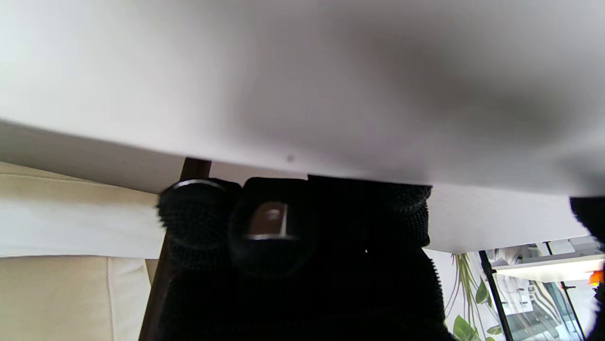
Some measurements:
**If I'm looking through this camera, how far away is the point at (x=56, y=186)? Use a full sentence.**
The point at (x=56, y=186) is at a depth of 247 mm.

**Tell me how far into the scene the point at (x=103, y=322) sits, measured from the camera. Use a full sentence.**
The depth at the point at (x=103, y=322) is 222 mm.

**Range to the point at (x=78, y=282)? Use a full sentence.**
The point at (x=78, y=282) lies at roughly 229 mm from the camera.

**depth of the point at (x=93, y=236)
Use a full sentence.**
The photo places the point at (x=93, y=236) at a depth of 254 mm.

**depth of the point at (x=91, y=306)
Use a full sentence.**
Seen from the camera, the point at (x=91, y=306) lies at a depth of 225 mm.

